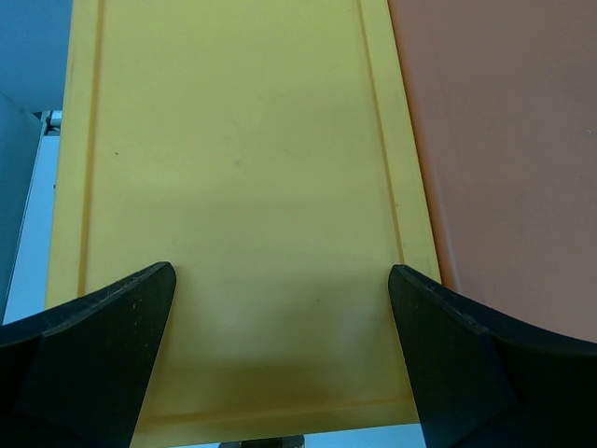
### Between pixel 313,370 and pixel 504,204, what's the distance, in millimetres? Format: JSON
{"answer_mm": 106}

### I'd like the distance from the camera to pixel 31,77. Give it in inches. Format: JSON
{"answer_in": 15.5}

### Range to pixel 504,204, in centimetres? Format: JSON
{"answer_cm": 15.6}

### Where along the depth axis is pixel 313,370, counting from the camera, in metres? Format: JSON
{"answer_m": 0.139}

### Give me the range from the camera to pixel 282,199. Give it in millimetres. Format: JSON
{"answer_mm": 158}

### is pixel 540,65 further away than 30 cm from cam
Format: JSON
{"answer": false}

